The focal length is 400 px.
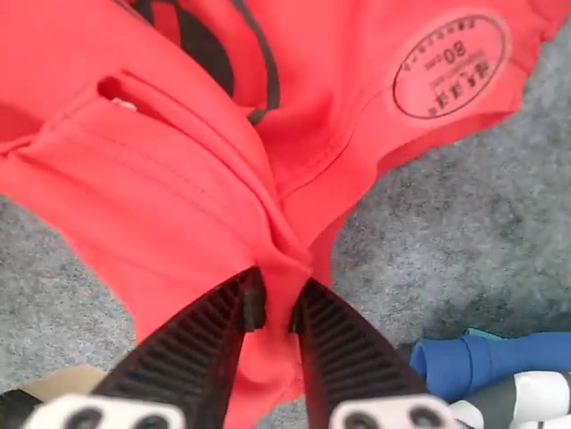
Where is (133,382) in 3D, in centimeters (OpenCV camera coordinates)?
(-3.2, 3.4, 8.1)

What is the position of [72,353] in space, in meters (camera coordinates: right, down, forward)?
(-0.115, 0.072, 0.209)

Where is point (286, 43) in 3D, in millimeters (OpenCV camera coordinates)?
(-2, -56, 132)

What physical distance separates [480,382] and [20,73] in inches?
7.68

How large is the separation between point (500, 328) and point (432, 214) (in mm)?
74

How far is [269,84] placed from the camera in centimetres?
13.8

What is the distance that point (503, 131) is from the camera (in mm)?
150

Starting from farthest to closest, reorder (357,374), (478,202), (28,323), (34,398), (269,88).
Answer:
(34,398) → (28,323) → (478,202) → (269,88) → (357,374)

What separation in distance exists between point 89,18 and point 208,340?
10.6 cm

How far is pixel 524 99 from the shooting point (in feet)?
0.47

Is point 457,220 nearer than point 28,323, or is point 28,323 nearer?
point 457,220

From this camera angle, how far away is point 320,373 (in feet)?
0.29

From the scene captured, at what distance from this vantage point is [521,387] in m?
0.14

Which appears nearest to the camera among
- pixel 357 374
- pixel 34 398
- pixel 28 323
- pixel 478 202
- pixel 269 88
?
pixel 357 374

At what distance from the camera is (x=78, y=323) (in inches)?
7.92

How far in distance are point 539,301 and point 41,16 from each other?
22.5cm

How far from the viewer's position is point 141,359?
88mm

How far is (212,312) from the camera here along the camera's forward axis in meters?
0.11

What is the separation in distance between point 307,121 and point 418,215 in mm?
65

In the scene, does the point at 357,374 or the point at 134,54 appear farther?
the point at 134,54

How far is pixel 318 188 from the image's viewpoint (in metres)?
0.14

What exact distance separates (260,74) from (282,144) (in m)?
0.03
